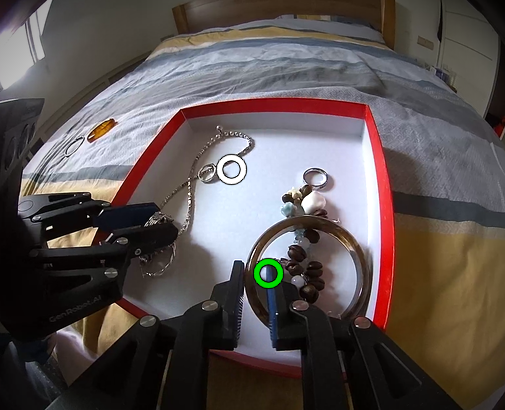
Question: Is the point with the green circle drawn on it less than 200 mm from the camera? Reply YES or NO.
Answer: YES

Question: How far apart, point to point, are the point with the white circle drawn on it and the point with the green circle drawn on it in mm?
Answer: 107 mm

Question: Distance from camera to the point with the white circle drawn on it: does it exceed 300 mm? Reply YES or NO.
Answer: NO

